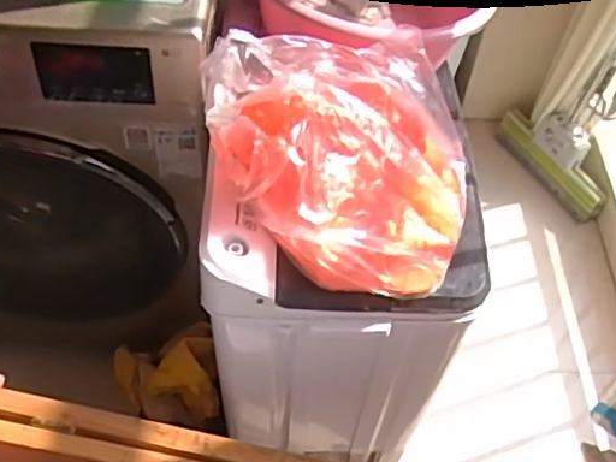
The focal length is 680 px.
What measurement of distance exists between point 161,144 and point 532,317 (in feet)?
3.29

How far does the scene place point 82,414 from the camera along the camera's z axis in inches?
17.47

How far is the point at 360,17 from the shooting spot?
1076mm

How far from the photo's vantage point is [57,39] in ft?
2.81

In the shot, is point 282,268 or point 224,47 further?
point 282,268

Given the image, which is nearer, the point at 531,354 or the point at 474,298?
the point at 474,298

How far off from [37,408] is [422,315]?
1.575 ft

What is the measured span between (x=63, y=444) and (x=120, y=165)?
632 mm

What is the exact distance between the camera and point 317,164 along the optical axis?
2.393 ft

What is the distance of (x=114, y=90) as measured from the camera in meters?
0.90

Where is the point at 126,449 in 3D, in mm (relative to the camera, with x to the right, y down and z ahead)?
(-113, 137, 432)

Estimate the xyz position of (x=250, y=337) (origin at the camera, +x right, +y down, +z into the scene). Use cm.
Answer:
(-7.2, 13.4, 86.7)

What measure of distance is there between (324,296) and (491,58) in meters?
1.16

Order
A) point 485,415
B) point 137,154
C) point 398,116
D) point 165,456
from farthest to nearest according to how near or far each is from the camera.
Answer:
point 485,415, point 137,154, point 398,116, point 165,456

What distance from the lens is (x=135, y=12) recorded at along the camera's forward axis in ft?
2.83

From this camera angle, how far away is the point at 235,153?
0.76m

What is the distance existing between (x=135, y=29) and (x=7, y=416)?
54.9 centimetres

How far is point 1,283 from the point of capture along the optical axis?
140.1 cm

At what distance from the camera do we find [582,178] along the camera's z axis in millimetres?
1728

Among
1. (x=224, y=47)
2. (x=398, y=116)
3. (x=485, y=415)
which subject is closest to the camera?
(x=224, y=47)

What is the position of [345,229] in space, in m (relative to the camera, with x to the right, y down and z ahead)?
(0.042, -0.002, 0.759)

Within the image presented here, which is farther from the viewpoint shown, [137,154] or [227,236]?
[137,154]

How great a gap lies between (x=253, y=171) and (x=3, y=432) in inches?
14.59
